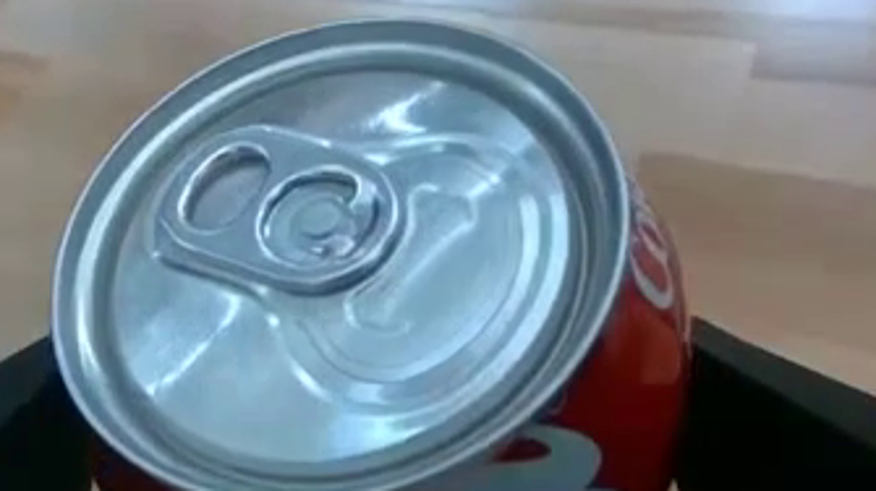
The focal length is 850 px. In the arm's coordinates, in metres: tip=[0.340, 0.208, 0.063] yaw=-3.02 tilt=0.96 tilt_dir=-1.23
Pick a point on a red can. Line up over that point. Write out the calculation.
Red can: at (385, 346)
Spot straight below the gripper: (406, 369)
Error right in the image ≈ 0.005 m, after correcting for the viewing angle (in raw pixels, the point is left of the landing spot)
Error up in the image ≈ -0.011 m, after correcting for the viewing angle (in raw pixels, the point is above the landing spot)
Image right, in the arm's axes = (cos(yaw), sin(yaw)) = (cos(-3.02), sin(-3.02)) = (-0.993, -0.121)
Image up, in the arm's axes = (-sin(yaw), cos(yaw)) = (0.121, -0.993)
Move = error right × image right + error up × image up = 0.005 × (-0.993, -0.121) + (-0.011) × (0.121, -0.993) = (-0.006, 0.010) m
New position = tip + move = (0.340, 0.208) + (-0.006, 0.010) = (0.334, 0.218) m
Distance to move = √((-0.006)² + 0.010²) = 0.012 m
Lined up before moving (within 0.02 m)? 0.012 < 0.02, so yes
